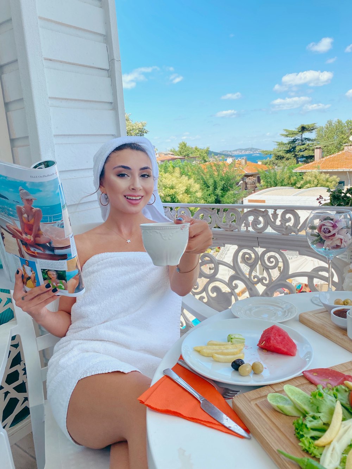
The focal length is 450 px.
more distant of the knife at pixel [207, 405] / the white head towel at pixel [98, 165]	the white head towel
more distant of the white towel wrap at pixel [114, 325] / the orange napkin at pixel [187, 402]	the white towel wrap
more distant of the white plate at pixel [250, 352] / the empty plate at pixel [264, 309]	the empty plate
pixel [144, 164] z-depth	143 cm
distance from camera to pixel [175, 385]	86 cm
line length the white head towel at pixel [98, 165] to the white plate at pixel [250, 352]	79 cm
